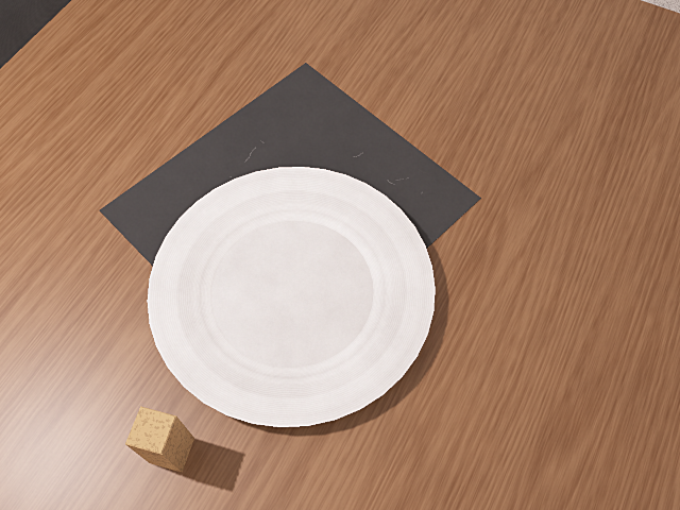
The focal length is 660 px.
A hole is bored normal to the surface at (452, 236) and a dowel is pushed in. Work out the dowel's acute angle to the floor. approximately 90 deg
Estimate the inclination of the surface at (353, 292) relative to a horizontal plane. approximately 0 deg
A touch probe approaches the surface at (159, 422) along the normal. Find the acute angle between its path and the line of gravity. approximately 0 deg
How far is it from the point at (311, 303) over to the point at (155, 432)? approximately 178 mm
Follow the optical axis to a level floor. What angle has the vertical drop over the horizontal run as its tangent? approximately 62 deg
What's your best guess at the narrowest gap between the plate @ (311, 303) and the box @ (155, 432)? approximately 25 mm
